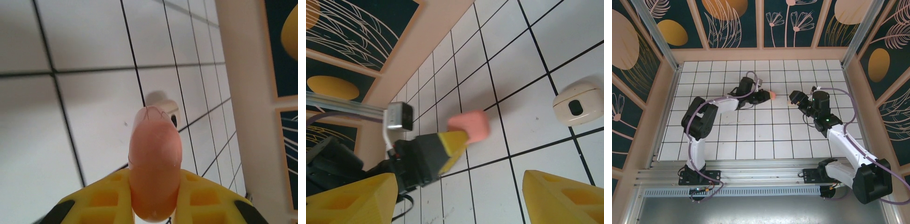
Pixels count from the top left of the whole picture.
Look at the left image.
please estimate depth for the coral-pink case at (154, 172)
2.6in
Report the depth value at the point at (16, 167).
4.7in
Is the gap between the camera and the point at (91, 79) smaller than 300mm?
yes
